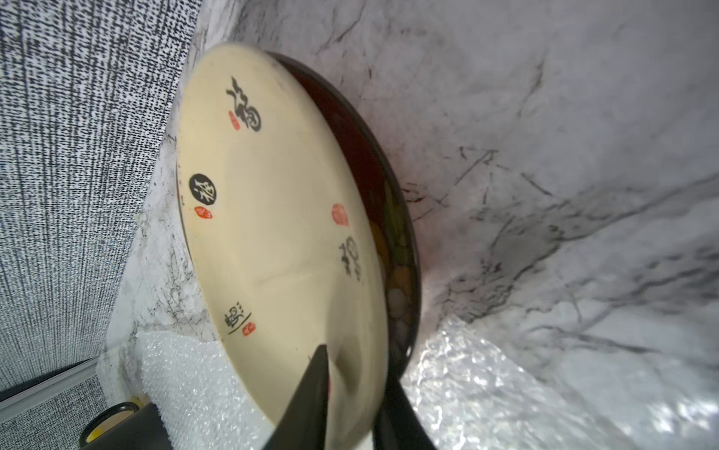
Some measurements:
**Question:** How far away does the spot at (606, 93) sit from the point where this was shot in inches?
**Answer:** About 2.7 inches.

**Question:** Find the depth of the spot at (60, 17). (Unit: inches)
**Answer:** About 6.2 inches.

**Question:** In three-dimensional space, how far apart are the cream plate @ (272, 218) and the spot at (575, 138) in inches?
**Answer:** About 4.6 inches.

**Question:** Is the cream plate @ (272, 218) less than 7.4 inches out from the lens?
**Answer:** Yes.

